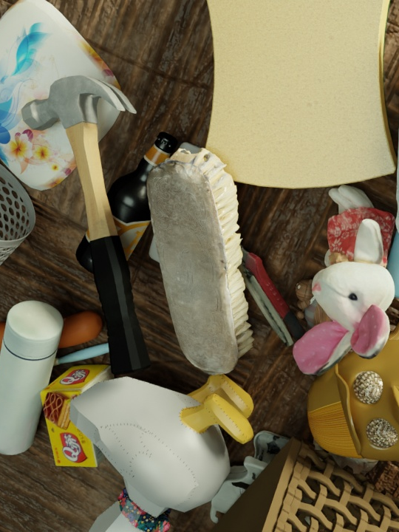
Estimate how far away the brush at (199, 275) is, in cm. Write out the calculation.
Edge pixels: (184, 148), (209, 374)
Real size across the line of sight ~ 24.5 cm
Size in the image = sqrt((209 - 184)**2 + (374 - 148)**2) = 227 px
Focal length ~ 680 px
Distance = focal length * real size / size in the image = 680 * 24.5 / 227 = 73.4 cm
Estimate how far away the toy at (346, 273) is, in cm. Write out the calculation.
Edge pixels: (360, 189), (316, 374)
Real size across the line of sight ~ 19.1 cm
Size in the image = sqrt((360 - 316)**2 + (374 - 189)**2) = 190 px
Distance = focal length * real size / size in the image = 680 * 19.1 / 190 = 68.4 cm
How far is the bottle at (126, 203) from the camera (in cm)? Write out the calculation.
Edge pixels: (168, 133), (91, 273)
Real size across the line of sight ~ 18.4 cm
Size in the image = sqrt((168 - 91)**2 + (273 - 133)**2) = 160 px
Distance = focal length * real size / size in the image = 680 * 18.4 / 160 = 78.2 cm
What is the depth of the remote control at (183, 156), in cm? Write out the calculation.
Edge pixels: (192, 144), (149, 256)
Real size across the line of sight ~ 14.1 cm
Size in the image = sqrt((192 - 149)**2 + (256 - 144)**2) = 120 px
Distance = focal length * real size / size in the image = 680 * 14.1 / 120 = 79.9 cm
